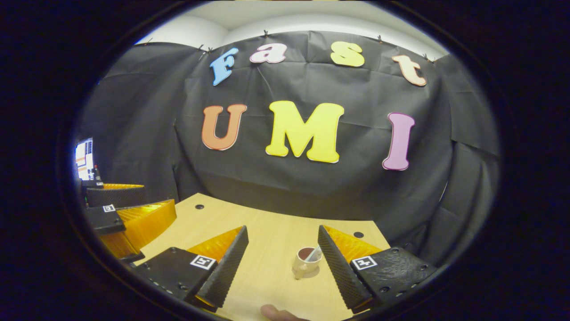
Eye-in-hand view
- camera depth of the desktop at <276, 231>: 23.1 inches
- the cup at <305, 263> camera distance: 12.5 inches
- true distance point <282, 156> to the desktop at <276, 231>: 16.1 inches
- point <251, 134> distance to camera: 28.8 inches
